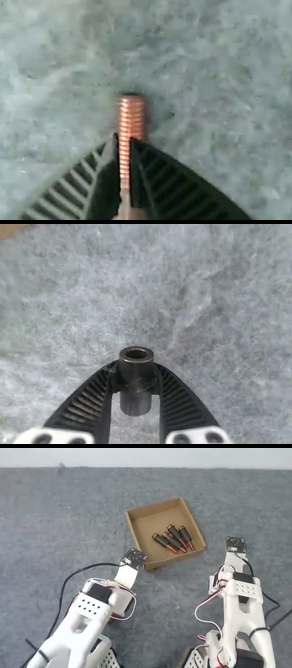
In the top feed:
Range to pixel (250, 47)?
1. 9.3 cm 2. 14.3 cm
2
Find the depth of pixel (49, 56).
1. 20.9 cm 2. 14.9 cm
2
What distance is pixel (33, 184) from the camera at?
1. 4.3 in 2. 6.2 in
2
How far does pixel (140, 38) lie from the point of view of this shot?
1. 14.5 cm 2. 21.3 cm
1
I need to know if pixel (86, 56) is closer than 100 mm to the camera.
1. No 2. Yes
1
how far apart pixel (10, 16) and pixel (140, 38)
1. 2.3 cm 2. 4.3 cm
2
